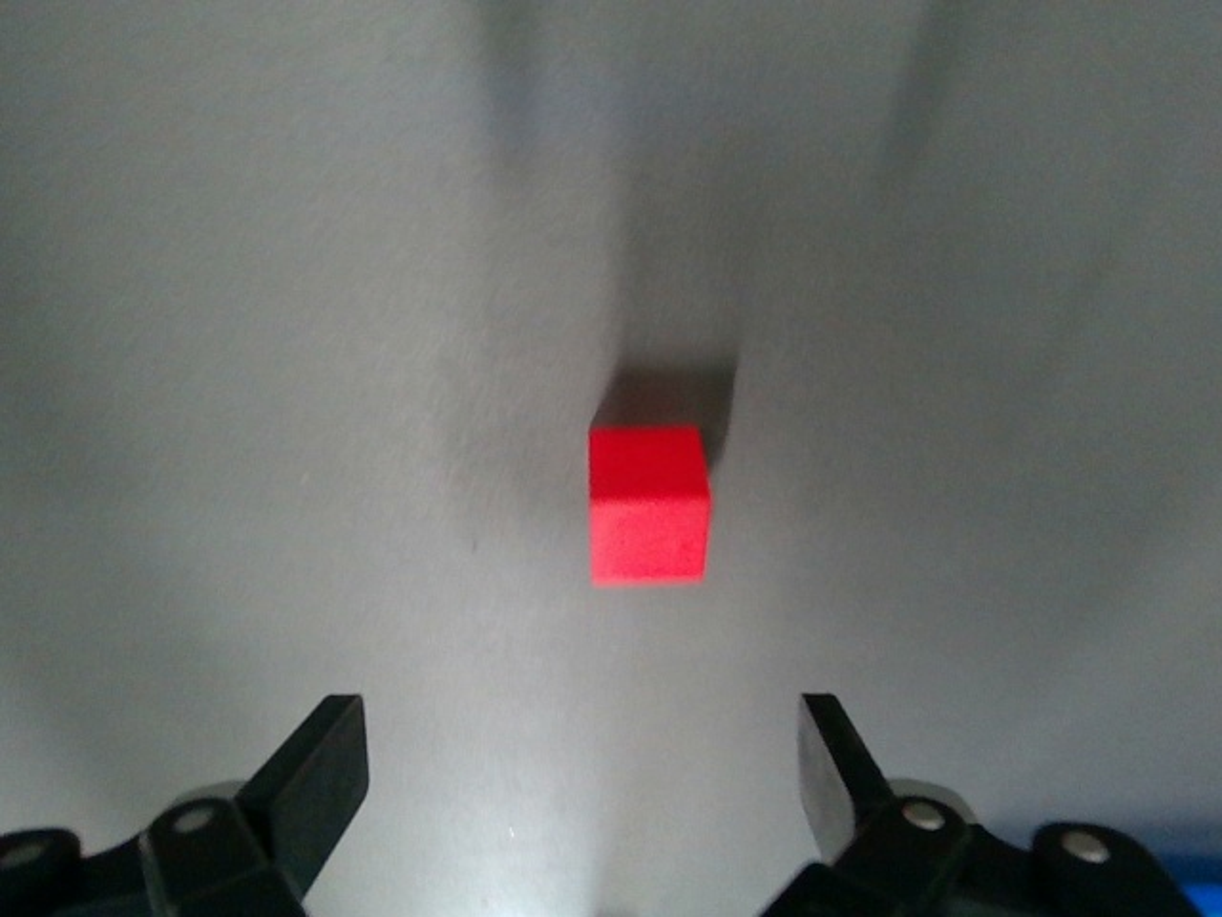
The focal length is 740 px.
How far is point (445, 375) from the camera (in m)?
0.227
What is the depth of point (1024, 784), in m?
0.402
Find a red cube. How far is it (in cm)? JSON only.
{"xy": [652, 497], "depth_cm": 20.5}
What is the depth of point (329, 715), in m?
0.139
